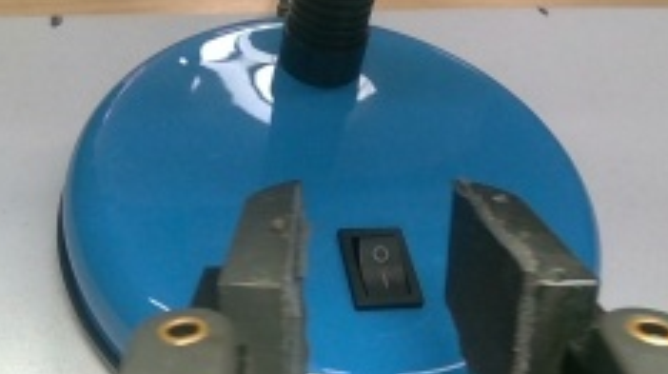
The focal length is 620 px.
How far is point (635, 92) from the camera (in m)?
0.24
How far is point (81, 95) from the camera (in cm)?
19.6
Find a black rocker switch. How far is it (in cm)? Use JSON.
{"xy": [381, 269], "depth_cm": 13.5}
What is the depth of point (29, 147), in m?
0.18
